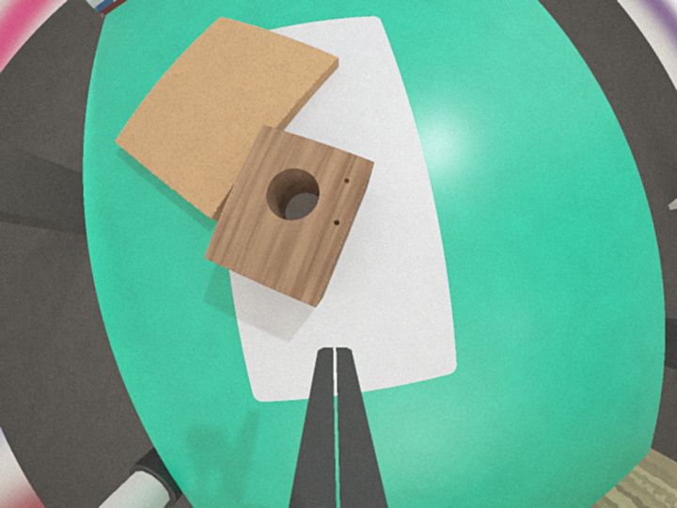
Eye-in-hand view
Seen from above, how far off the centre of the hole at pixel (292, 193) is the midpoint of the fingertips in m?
0.098

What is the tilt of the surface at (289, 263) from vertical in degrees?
90

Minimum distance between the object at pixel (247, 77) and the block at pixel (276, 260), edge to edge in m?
0.018

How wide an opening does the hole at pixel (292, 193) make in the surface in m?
0.044

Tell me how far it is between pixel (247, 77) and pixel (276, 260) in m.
0.241

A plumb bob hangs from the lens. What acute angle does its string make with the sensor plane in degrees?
87

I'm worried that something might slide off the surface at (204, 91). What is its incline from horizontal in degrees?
0

